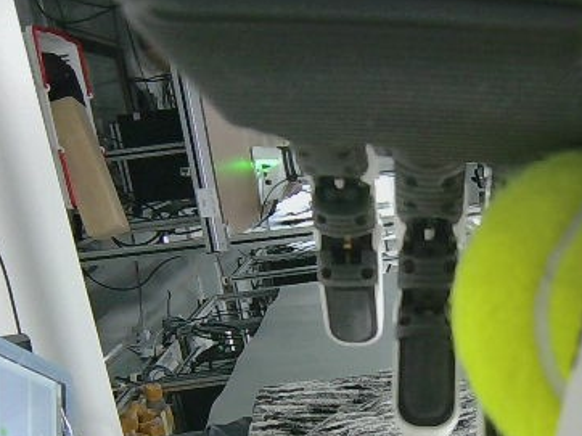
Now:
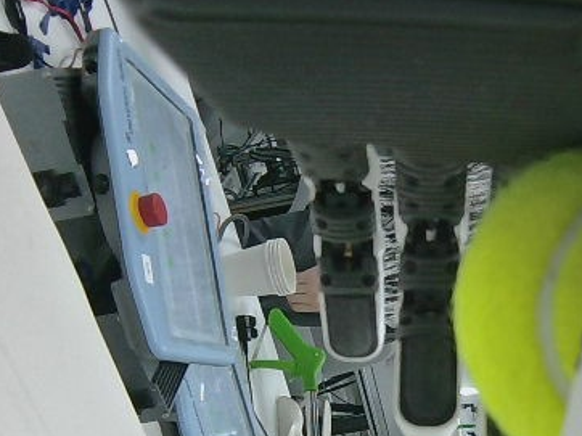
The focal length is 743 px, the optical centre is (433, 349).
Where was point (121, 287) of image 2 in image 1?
out of view
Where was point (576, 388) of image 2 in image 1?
moved
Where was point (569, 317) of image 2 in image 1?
moved
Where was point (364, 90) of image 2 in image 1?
on the gripper
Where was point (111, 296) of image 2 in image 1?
out of view
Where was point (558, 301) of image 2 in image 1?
moved
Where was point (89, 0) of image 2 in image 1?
out of view
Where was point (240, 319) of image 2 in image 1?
out of view
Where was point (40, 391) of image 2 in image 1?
out of view
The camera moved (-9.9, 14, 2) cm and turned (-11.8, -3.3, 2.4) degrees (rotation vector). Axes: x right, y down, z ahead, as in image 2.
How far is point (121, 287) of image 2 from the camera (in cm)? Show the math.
Same point in image 1: out of view, so can't triangulate
Depth ~ 62.5 cm
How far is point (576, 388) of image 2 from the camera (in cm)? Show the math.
Same point in image 1: it moved, so can't triangulate
Depth ~ 8.4 cm
